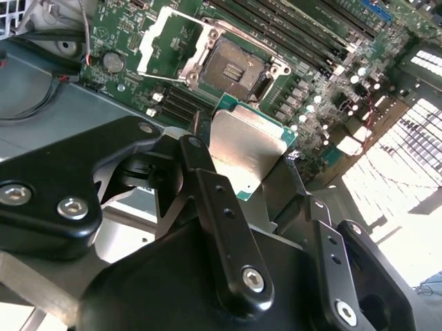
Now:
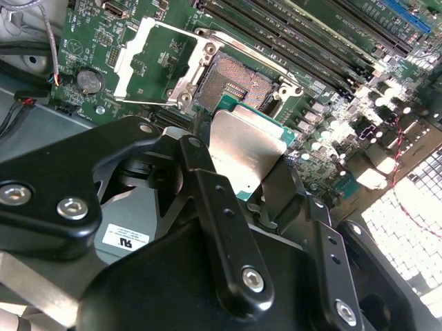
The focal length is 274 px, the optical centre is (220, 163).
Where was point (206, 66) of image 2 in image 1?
[210, 49]
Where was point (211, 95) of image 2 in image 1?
[214, 74]
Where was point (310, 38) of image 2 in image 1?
[295, 26]
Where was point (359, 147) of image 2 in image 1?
[340, 121]
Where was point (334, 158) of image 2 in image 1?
[319, 130]
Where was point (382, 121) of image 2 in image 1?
[357, 96]
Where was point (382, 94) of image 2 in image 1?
[356, 72]
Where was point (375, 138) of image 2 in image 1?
[352, 111]
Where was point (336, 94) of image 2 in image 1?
[318, 73]
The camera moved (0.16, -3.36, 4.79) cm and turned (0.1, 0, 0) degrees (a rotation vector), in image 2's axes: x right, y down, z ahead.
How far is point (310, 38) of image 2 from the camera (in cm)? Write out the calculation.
Same point in image 1: (295, 26)
Lens distortion: small
Without the rotation = (295, 26) rotated by (-0.1, 0, 0) degrees = (295, 27)
Parallax in x = 295 − 310 = -15 px
Pixels from centre = 295 − 220 = 75 px
Depth = (focal length × move right − pixels from centre × move ahead) ÷ parallax = (274 × 0.16 − 75 × 4.79) ÷ (-15) = (43.84 − 359.25) ÷ (-15) = -315.41 ÷ (-15) = 21.0 cm
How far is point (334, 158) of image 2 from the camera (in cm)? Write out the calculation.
Same point in image 1: (319, 130)
Lens distortion: small
Without the rotation = (319, 130) rotated by (-0.1, 0, 0) degrees = (319, 130)
Parallax in y = 130 − 158 = -28 px
Pixels from centre = 130 − 163 = -33 px
Depth = (focal length × move down − pixels from centre × move ahead) ÷ parallax = (274 × (-3.36) − (-33) × 4.79) ÷ (-28) = (-920.64 − (-158.07)) ÷ (-28) = -762.57 ÷ (-28) = 27.2 cm
